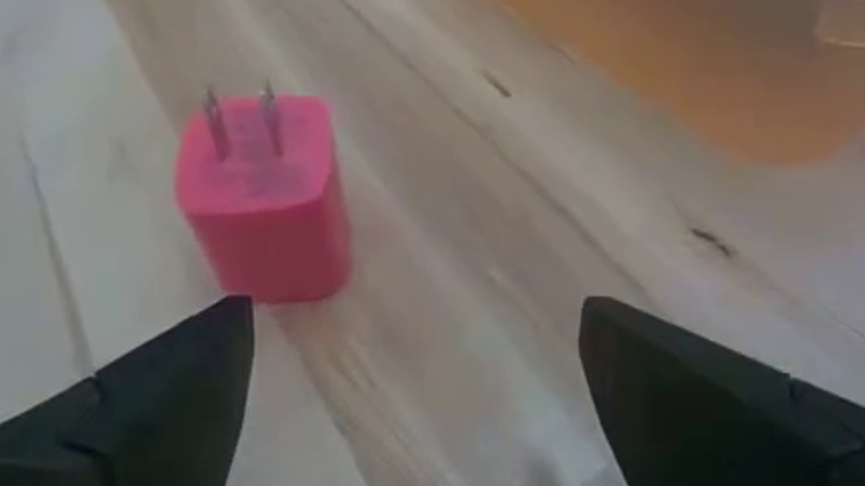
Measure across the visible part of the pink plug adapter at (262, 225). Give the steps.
Actual size ≈ 4.9 cm
Edge pixels: (254, 100), (268, 302)
Size in the image = sqrt((268 - 254)^2 + (302 - 100)^2) = 202 px
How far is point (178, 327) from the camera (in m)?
0.092
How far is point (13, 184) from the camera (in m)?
0.202
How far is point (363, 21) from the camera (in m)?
0.235
